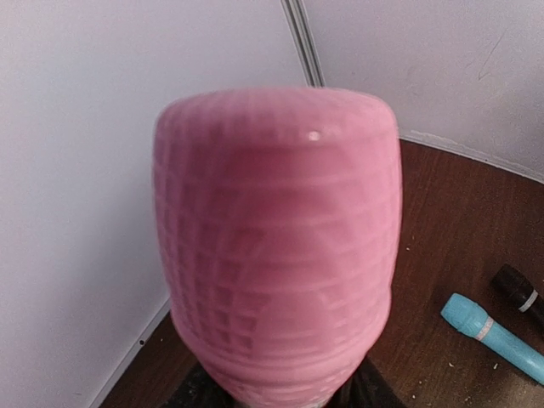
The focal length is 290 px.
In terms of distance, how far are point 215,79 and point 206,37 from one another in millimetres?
78

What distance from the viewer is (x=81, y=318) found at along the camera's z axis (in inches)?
15.14

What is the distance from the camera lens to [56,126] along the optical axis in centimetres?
28.9

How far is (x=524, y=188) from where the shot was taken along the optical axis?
0.407 meters

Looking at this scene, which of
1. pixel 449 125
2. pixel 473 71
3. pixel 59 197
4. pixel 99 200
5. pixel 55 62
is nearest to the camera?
pixel 55 62

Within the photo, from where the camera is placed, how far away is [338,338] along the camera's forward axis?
6.0 cm

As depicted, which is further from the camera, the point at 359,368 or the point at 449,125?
the point at 449,125

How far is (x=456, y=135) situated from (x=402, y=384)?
511 millimetres

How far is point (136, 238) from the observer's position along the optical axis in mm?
439

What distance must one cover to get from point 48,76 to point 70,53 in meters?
0.042

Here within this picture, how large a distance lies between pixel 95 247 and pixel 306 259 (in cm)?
44.4

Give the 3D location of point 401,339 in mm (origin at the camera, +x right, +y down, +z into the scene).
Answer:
(173, 179, 352)

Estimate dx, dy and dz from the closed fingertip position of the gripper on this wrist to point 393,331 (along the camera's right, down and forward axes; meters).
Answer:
(0.163, 0.117, 0.271)

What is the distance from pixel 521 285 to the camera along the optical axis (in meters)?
0.290

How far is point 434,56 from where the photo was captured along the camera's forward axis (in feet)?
1.431

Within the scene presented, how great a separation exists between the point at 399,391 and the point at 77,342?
1.716 ft

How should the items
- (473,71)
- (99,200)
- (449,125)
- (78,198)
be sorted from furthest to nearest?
(449,125), (473,71), (99,200), (78,198)

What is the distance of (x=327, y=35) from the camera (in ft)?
1.797

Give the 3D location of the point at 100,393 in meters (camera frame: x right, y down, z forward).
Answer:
(-0.368, 0.374, 0.429)

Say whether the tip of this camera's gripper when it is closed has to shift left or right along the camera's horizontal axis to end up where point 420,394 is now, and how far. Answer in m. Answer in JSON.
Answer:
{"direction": "right", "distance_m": 0.187}

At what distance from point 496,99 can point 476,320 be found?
406mm

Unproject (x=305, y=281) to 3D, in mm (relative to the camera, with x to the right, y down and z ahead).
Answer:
(5, 13, 53)

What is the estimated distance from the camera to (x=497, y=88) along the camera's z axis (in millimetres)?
392

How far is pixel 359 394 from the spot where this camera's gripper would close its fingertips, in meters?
0.033

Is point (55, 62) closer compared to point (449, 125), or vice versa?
point (55, 62)

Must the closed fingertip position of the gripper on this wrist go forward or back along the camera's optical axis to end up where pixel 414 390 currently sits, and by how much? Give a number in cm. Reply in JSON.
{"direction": "forward", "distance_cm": 21.1}
